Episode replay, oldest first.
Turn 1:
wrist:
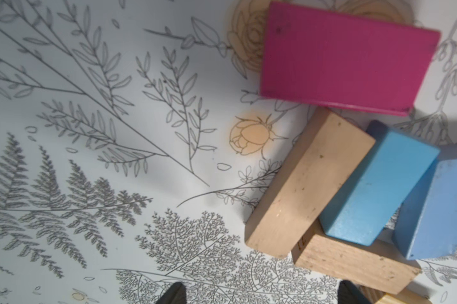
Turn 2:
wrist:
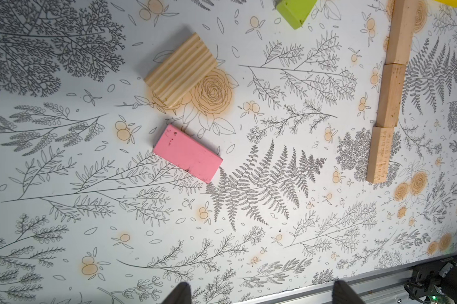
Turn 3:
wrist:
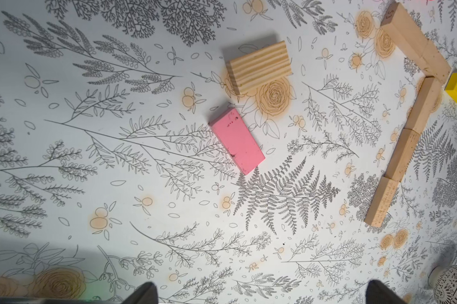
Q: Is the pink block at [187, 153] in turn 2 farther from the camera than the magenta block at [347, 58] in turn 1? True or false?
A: true
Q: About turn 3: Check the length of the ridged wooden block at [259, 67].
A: 6.3 centimeters
